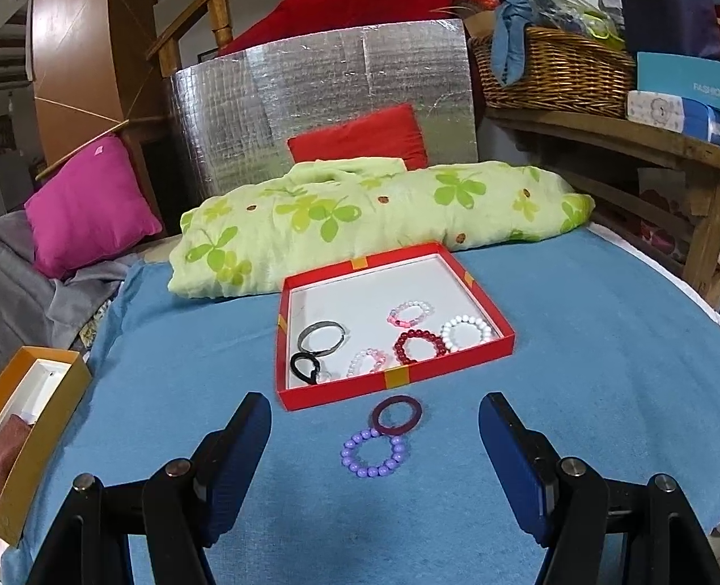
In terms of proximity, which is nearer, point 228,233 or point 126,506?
point 126,506

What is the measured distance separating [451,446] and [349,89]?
3.533ft

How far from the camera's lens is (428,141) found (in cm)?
108.6

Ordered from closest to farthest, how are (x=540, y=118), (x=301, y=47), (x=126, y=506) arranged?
(x=126, y=506) → (x=540, y=118) → (x=301, y=47)

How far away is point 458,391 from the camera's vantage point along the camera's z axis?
13.37 inches

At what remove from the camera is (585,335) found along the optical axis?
1.207 ft

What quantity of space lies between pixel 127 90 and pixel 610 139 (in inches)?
51.19

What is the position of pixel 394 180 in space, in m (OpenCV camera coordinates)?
(0.062, -0.206, 0.617)

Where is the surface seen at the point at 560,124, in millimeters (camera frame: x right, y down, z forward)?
(476, -409, 665)

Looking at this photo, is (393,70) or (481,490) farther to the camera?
(393,70)

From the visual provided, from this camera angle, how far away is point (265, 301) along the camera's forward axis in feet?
1.91

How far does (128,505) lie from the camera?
6.0 centimetres

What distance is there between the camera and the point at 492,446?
0.325 feet

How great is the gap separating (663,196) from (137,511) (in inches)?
42.76

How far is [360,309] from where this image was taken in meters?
0.50

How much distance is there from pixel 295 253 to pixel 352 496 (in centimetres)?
40.5

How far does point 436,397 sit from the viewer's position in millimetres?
340

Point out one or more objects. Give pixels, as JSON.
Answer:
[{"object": "grey ring", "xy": [321, 339]}, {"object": "pale pink bead bracelet", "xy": [367, 362]}, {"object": "dark red bead bracelet", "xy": [420, 347]}, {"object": "white bead bracelet", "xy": [463, 334]}, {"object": "open orange box", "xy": [49, 423]}, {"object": "purple bead bracelet", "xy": [375, 453]}]
